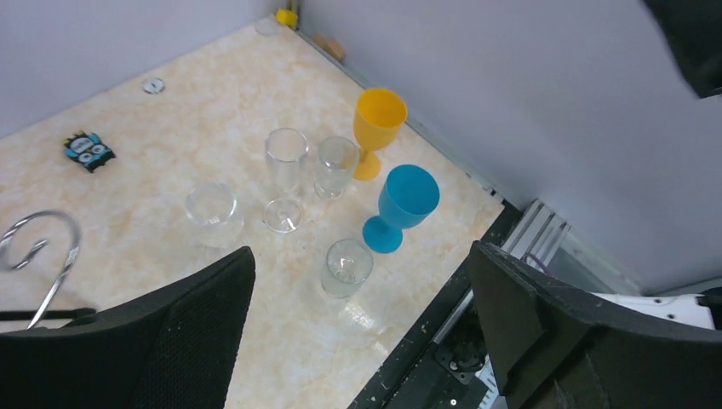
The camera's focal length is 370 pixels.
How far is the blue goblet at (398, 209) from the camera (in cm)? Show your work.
Actual size ≈ 7.0 cm
Endpoints: (380, 192), (415, 225)
Size in the image = √((415 - 380)² + (225 - 192)²) = 48 px
Distance = focal length · actual size / size in the image = 370 · 7.0 / 48 = 54.0 cm
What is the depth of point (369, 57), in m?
0.857
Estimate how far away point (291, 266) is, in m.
0.611
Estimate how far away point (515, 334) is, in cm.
10.5
